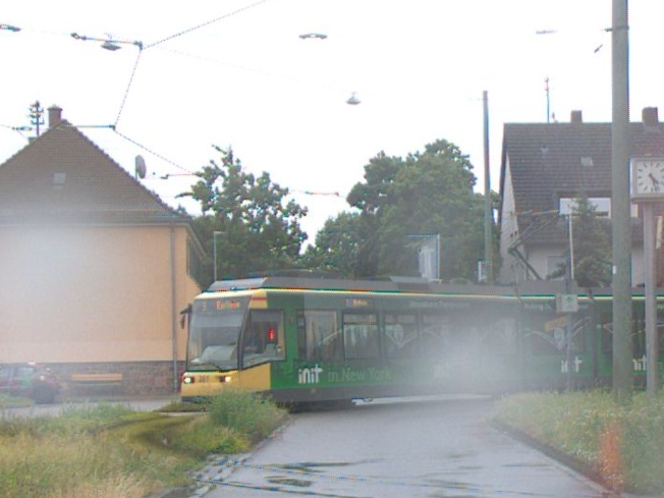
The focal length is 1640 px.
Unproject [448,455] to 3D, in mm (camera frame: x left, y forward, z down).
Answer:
(-1653, 23212, 2803)

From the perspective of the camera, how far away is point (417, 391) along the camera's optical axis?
149 ft

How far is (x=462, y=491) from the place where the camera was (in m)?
17.1

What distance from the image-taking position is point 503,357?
4892 cm

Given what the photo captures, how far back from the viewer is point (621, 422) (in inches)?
822

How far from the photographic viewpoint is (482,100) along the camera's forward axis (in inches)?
2756

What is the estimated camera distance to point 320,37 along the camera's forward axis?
956 inches

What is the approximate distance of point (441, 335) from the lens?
46638mm

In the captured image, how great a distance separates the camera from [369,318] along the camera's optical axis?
4400 centimetres

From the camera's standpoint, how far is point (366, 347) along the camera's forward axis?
43.9 meters

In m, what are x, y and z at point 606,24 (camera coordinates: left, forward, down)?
(-4.43, 26.46, -3.44)
